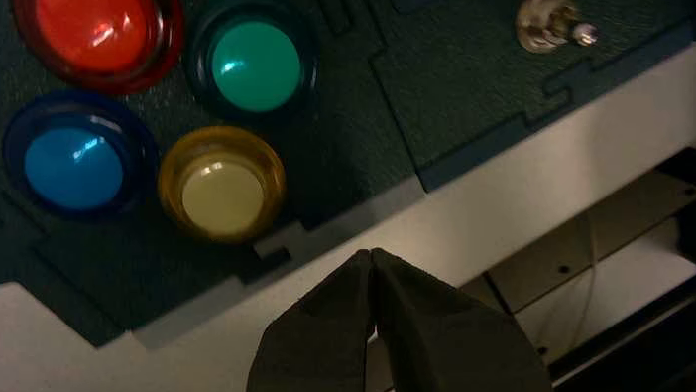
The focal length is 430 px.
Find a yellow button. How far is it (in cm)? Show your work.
Location: (223, 196)
Endpoints: (157, 185), (286, 185)
Size in the image = 286 - 157 = 129 px
Physical size ~ 3.3 cm
Depth = focal length * physical size / size in the image = 430 * 3.3 / 129 = 11.0 cm
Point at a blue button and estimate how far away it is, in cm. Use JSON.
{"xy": [74, 169], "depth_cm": 9.9}
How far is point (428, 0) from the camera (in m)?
0.111
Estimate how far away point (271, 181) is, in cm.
11.5
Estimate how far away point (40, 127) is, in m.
0.095
